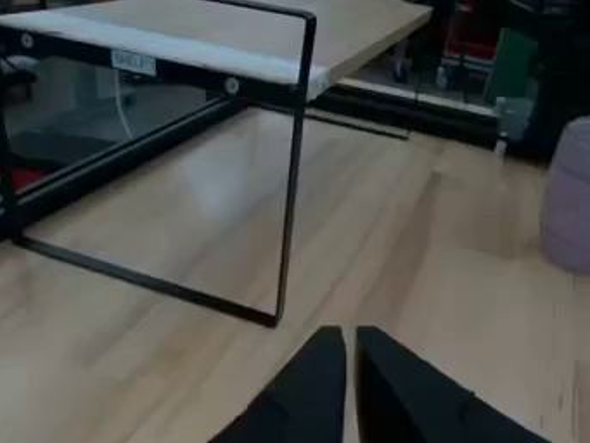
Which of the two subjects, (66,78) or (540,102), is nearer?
(540,102)

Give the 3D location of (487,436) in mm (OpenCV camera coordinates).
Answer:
(22, 25, 62)

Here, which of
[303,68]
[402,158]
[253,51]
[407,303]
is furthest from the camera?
[402,158]

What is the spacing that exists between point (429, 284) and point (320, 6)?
0.282 metres

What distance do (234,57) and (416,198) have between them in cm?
28.0

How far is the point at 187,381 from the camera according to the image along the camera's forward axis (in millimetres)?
298

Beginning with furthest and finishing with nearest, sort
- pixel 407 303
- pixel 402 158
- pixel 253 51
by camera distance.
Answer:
pixel 402 158
pixel 407 303
pixel 253 51

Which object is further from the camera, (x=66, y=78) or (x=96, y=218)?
(x=66, y=78)

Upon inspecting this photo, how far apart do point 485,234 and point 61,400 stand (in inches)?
14.30

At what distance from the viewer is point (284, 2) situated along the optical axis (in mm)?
521

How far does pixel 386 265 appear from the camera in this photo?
424mm

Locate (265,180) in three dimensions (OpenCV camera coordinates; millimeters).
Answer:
(-28, -38, 541)

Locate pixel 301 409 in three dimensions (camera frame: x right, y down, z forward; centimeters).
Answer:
(0.1, 2.4, 6.9)

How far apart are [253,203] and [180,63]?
0.680ft

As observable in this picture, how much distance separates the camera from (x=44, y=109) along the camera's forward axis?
3.095 meters

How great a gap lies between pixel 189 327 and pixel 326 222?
0.180 meters

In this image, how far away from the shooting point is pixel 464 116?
28.76 inches

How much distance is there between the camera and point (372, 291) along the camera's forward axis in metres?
0.391

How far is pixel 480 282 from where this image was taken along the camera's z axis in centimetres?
41.6

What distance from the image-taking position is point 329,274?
0.406 metres

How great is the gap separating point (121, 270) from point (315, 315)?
0.136m

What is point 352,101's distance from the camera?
757 millimetres

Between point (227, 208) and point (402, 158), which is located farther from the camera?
point (402, 158)
